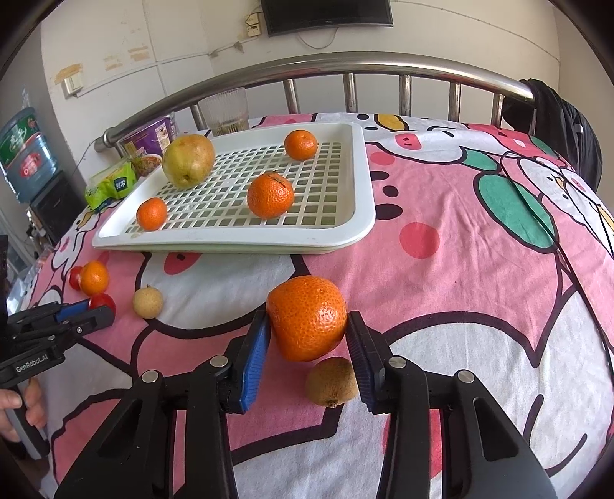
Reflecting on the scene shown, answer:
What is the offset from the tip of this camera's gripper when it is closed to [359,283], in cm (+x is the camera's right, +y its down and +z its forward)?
(3.6, -1.8, 2.7)

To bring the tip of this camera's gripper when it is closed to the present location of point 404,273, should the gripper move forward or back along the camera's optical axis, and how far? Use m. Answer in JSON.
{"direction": "forward", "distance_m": 0.026}

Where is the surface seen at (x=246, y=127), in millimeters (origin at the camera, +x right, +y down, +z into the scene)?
(-106, -231, 370)

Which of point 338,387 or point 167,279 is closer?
point 338,387

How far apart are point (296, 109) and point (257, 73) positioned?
5.43 inches

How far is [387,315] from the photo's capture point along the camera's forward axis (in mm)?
136

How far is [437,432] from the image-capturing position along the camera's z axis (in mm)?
83

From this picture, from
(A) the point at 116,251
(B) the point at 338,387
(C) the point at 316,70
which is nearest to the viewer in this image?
(B) the point at 338,387

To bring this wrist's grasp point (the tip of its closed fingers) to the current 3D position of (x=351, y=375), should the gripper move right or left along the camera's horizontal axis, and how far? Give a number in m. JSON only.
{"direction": "right", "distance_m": 0.020}

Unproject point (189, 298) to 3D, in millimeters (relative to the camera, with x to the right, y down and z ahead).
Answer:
(-90, 33, 167)

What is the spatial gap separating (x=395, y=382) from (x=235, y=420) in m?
0.092

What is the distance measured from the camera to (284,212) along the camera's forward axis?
191mm

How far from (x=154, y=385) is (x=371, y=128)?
449 mm

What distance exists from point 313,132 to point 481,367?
0.334 metres

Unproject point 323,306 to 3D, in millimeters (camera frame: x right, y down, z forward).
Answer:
(8, 23, 107)

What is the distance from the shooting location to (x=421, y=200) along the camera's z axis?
0.682 ft

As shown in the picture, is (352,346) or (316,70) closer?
(352,346)

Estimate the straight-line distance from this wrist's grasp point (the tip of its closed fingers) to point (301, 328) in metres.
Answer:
0.027

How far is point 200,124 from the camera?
1.818 ft

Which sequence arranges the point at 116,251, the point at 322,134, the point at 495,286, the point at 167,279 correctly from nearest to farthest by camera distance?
the point at 495,286
the point at 167,279
the point at 116,251
the point at 322,134

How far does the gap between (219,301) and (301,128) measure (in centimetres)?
27.0

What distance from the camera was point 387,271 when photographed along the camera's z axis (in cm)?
15.9

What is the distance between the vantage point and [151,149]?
0.340 metres

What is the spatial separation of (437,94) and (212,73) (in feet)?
5.044

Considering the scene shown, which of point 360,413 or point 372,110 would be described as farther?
point 372,110

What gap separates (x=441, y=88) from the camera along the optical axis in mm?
1007

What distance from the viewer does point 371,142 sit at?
30.6 cm
